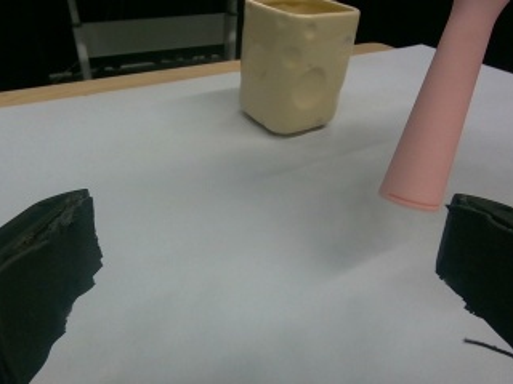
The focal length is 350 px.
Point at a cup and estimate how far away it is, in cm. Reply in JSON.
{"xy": [298, 31], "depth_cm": 27.7}
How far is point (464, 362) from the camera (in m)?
0.175
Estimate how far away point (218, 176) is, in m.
0.287
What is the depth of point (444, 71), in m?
0.173
